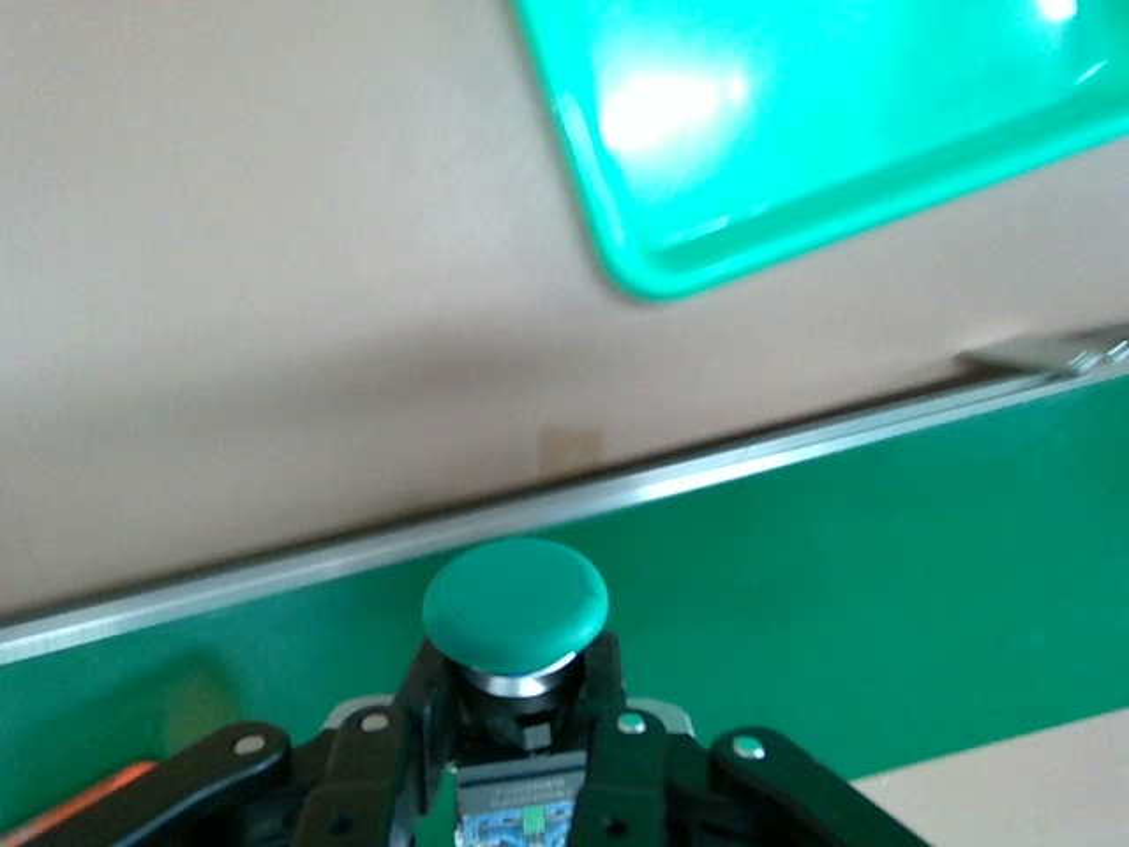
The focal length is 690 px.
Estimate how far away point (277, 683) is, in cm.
25.4
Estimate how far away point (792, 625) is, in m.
0.267
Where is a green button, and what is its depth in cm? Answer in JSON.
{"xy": [515, 604], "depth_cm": 14.1}
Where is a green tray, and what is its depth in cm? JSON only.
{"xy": [743, 133], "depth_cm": 28.5}
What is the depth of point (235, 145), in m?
0.271
